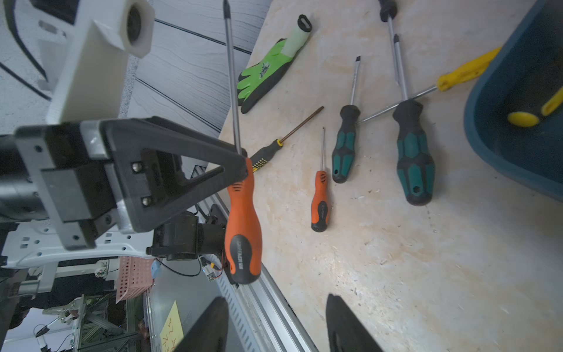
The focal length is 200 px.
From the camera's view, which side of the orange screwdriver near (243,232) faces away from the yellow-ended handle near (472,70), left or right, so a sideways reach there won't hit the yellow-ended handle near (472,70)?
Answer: Left.
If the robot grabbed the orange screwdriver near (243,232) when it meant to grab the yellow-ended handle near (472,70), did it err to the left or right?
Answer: Left.
